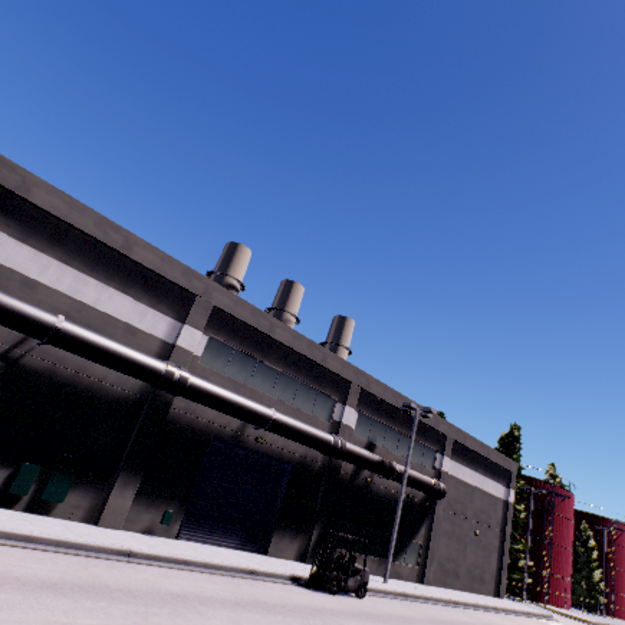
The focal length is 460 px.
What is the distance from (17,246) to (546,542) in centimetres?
5532

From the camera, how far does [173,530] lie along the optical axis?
1996 centimetres

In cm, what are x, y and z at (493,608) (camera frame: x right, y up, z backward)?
(1162, -1889, -2861)

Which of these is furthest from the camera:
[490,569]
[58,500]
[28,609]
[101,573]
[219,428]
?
[490,569]

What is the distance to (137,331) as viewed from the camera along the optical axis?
65.3 ft

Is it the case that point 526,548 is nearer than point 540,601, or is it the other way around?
point 526,548

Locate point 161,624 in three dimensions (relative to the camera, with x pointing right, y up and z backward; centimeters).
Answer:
(-302, -637, -967)

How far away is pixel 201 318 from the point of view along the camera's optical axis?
2167 centimetres

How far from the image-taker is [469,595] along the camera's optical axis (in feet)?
104

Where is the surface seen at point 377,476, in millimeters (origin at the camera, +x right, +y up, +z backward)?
(4146, -10265, -28484)

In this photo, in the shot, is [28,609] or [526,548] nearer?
[28,609]

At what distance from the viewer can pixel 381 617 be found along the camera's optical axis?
657 inches

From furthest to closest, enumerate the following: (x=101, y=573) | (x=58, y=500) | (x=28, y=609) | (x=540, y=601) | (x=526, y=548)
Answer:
(x=540, y=601) > (x=526, y=548) > (x=58, y=500) > (x=101, y=573) > (x=28, y=609)

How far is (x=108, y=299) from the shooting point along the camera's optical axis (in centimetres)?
1930

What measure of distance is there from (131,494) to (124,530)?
1.37 m

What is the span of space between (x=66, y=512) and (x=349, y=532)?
15.5 m

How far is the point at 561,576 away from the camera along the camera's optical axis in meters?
48.5

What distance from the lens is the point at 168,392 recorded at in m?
19.4

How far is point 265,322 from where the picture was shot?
942 inches

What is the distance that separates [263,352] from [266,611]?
1268 cm

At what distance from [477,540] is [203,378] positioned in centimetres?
2713

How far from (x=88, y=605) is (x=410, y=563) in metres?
25.4
